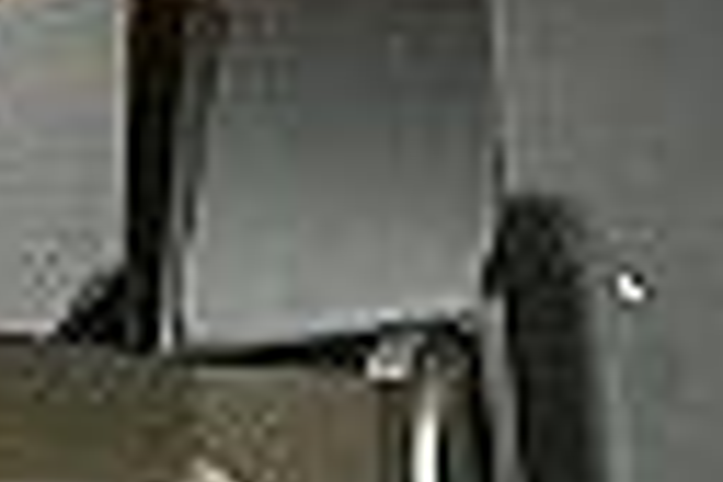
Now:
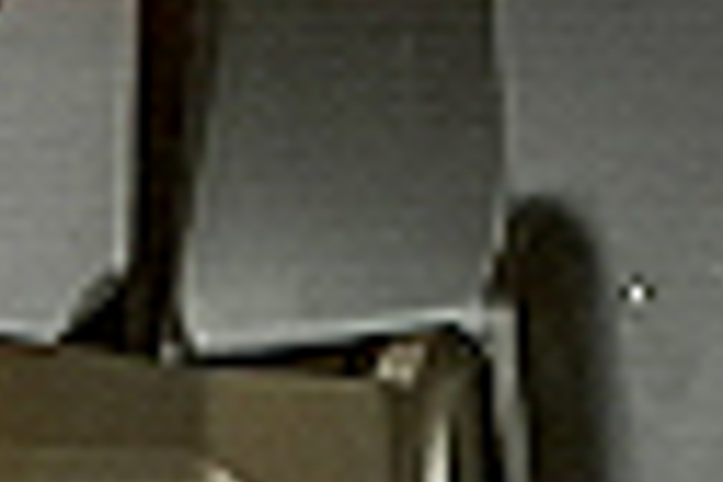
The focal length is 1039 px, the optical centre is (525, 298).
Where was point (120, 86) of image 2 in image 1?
[113, 83]
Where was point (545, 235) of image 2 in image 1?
[537, 231]
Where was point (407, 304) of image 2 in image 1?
[400, 300]
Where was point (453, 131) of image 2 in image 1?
[445, 129]
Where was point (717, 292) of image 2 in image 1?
[708, 290]
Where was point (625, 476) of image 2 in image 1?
[617, 473]
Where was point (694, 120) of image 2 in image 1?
[685, 118]
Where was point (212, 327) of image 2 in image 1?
[205, 324]
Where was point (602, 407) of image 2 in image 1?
[594, 404]
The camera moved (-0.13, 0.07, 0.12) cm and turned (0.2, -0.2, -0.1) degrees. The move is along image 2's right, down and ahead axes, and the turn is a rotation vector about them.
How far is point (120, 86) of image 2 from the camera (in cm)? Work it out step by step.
Match in image 1: (113, 83)
Lens distortion: small
Without the rotation = (113, 83) rotated by (-0.2, 0.2, 0.1) degrees = (118, 86)
Parallax in x = 118 − 120 = -2 px, too small to triangulate
Depth by eye ≈ 50.8 cm
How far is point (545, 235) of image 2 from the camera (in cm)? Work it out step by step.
Match in image 1: (537, 231)
Lens distortion: small
Without the rotation = (537, 231) rotated by (-0.2, 0.2, 0.1) degrees = (541, 235)
Parallax in x = 541 − 545 = -4 px, too small to triangulate
Depth by eye ≈ 41.3 cm
